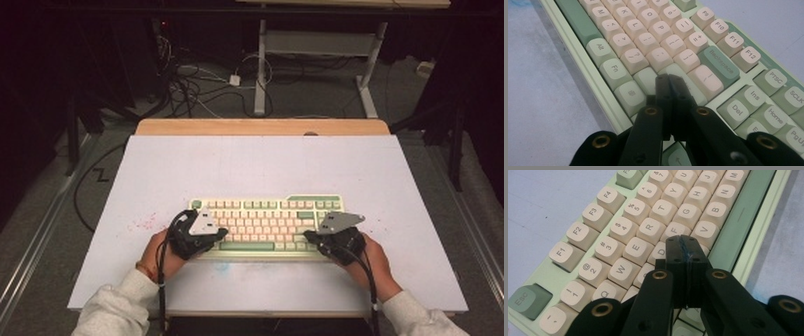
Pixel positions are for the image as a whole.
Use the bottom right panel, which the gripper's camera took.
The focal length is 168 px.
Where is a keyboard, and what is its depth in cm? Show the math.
Location: (635, 241)
Edges: (532, 273), (780, 195)
Size in pixels = √((780 - 532)² + (273 - 195)²) = 260 px
Real size ≈ 20.1 cm
Distance = focal length · real size / size in pixels = 168 · 20.1 / 260 = 13.0 cm
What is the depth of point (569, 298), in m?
0.107
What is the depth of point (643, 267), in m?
0.115
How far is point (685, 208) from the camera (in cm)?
12.7
